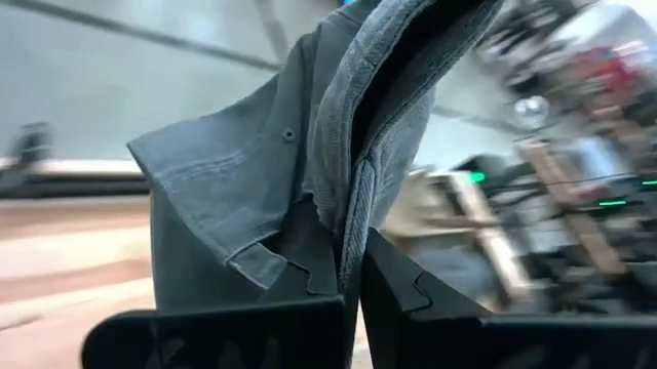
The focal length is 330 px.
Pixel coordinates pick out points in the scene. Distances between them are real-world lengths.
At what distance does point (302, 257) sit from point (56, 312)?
32.0 centimetres

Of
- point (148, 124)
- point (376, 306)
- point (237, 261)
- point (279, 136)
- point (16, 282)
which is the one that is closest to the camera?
point (376, 306)

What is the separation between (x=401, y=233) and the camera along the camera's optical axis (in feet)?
1.921

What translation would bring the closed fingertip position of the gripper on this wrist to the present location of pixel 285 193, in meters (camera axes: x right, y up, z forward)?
(-0.029, 0.016, 0.033)

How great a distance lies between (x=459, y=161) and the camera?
3.146 m

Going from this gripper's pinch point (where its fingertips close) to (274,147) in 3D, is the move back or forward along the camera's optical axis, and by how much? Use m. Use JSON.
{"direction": "forward", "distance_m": 0.040}

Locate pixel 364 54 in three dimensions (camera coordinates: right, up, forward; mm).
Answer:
(9, 36, 90)

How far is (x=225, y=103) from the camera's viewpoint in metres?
1.740

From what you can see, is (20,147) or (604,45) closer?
(20,147)

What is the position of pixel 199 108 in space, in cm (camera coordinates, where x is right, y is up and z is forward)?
(-63.9, 38.6, 161.6)

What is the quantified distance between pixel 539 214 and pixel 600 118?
2671 millimetres

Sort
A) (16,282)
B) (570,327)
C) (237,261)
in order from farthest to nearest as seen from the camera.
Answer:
(16,282), (237,261), (570,327)

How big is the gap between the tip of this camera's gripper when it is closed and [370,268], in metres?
0.026

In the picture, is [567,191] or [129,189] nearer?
[129,189]

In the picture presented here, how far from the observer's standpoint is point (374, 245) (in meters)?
0.090

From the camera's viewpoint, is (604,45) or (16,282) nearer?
(16,282)

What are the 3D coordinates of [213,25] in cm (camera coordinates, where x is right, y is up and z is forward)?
(-71.1, 98.1, 199.4)

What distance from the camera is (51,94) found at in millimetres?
1218

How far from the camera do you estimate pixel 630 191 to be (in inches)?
68.70

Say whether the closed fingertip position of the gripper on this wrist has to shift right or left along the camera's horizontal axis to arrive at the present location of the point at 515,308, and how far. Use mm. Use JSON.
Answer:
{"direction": "right", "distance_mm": 383}

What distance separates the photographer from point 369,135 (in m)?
0.099

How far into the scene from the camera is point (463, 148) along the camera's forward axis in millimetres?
3328

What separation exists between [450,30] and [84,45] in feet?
5.880

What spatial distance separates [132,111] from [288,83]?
1.504 meters

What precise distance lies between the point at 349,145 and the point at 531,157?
5.762 feet

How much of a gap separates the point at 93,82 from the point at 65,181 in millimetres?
1317

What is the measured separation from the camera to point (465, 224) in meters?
0.751
